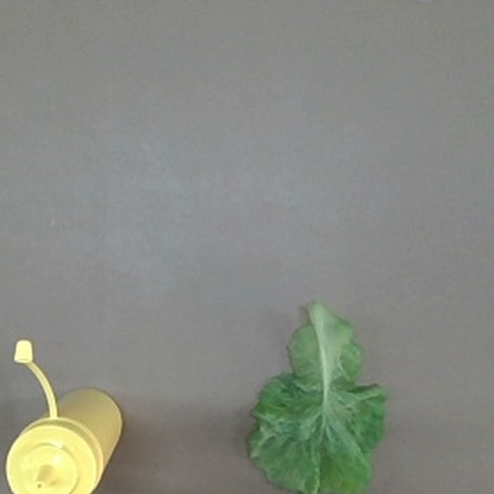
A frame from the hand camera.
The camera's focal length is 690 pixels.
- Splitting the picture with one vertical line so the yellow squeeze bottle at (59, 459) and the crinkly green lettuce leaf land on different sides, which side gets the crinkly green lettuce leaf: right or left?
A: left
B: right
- B
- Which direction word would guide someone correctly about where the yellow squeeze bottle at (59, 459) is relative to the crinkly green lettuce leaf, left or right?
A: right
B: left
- B
